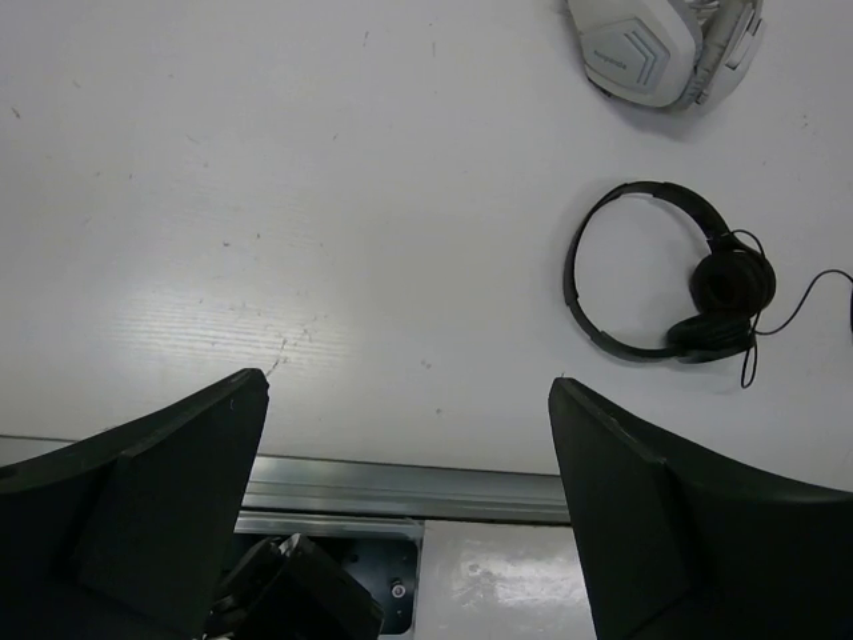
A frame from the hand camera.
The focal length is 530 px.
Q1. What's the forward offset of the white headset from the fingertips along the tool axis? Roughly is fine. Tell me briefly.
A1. 15 inches ahead.

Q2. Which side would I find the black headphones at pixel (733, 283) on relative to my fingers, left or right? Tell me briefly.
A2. Right, that's it.

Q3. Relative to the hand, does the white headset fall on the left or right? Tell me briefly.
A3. Confirmed: right.

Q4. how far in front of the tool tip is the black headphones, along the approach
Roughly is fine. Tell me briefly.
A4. 10 inches more.

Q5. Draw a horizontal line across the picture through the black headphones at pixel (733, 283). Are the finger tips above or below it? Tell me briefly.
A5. In the picture, the finger tips are below the black headphones at pixel (733, 283).

